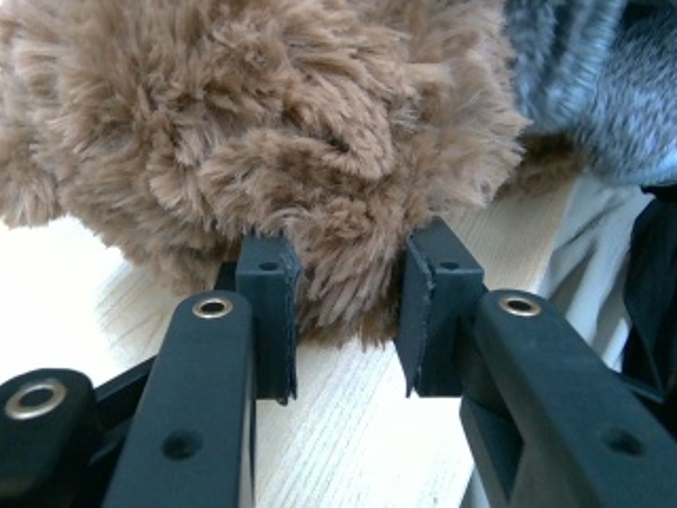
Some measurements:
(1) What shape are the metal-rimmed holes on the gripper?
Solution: They are round, though the camera angle makes them look slightly oval.
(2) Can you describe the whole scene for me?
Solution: A dark two-fingered gripper reaches in from the bottom of the view, with its jaws on either side of a tuft of fluffy brown material. The fluffy item rests on a pale wood-grained surface. Grey furry material, white fabric and something black are visible at the right.
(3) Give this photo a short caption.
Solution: Gripper closing around brown plush fur
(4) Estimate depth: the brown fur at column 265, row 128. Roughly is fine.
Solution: About 9 cm.
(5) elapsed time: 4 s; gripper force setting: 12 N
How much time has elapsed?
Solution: The elapsed time is 4 s.
